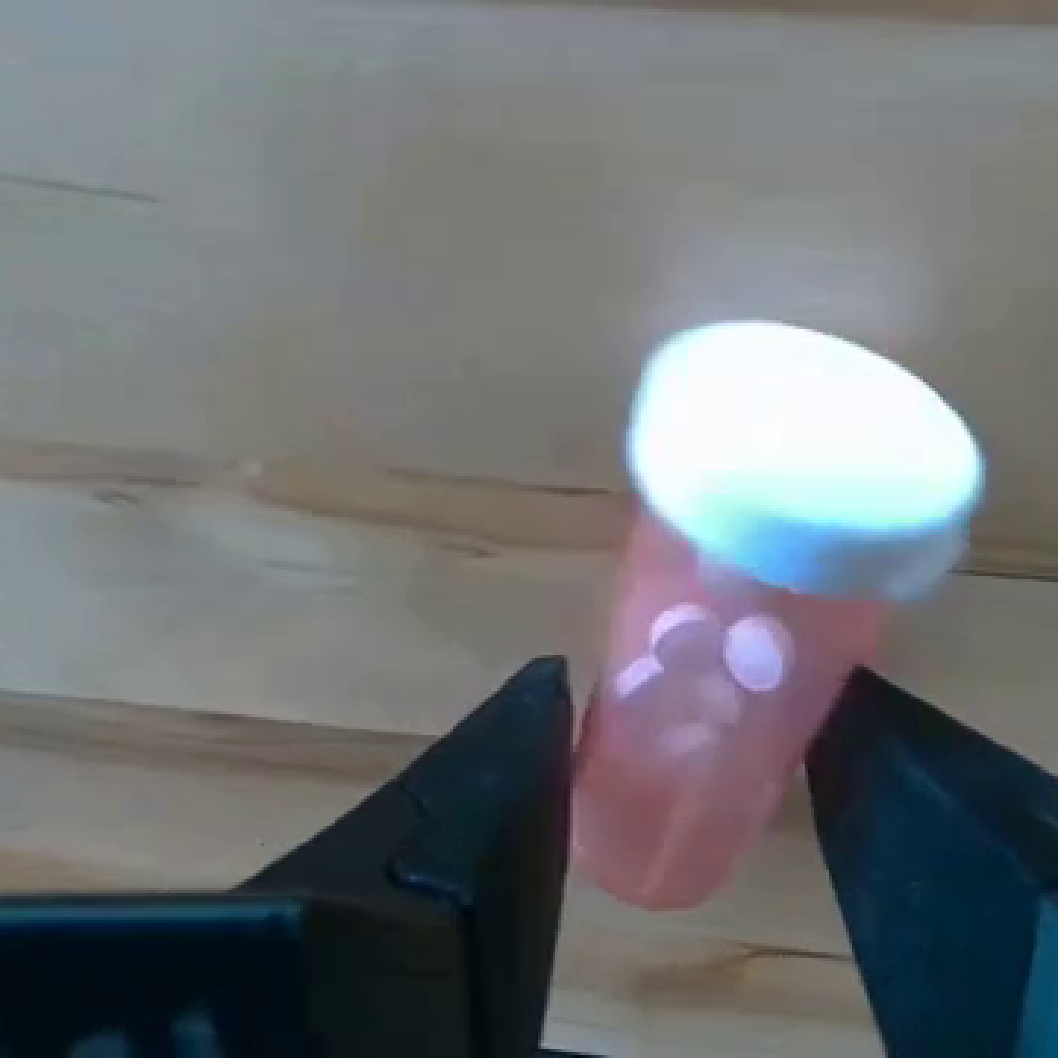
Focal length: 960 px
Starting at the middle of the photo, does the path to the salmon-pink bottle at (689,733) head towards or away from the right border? towards
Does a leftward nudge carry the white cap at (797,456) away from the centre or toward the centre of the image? toward the centre
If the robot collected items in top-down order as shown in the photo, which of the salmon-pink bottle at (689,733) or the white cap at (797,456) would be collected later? the salmon-pink bottle
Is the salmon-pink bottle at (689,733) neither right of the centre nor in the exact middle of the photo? no
